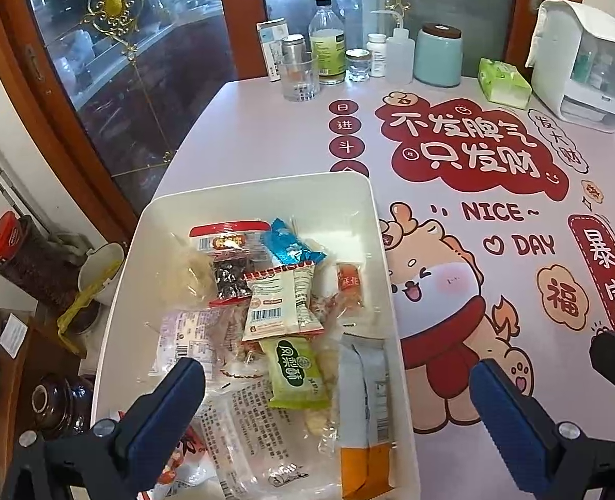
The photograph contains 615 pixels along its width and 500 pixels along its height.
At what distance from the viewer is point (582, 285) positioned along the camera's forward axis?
0.944 ft

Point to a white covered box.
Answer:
(589, 71)

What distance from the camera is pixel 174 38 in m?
0.638

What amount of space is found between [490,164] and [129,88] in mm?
941

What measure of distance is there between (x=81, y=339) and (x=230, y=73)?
121.7 cm

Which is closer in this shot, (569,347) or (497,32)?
(569,347)

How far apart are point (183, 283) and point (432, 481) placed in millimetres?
308

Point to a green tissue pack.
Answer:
(504, 81)

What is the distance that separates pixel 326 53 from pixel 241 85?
229 millimetres

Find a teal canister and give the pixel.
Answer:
(439, 56)

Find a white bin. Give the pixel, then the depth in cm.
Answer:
(253, 185), 31.7 cm

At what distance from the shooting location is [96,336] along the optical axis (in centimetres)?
113.8

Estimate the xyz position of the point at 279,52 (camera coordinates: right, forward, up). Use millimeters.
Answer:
(-71, 613, 441)

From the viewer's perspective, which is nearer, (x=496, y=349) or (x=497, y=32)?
(x=496, y=349)

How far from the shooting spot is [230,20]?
1.890ft

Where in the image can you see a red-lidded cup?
[2,238]

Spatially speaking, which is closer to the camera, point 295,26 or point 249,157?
point 249,157

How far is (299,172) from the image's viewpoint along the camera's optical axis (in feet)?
1.471

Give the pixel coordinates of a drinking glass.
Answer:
(301, 74)

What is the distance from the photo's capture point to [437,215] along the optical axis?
1.229ft

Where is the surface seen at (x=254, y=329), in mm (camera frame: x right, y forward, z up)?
(-45, 255, -65)

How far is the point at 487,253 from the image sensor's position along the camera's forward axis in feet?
1.094

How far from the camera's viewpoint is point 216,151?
20.21 inches
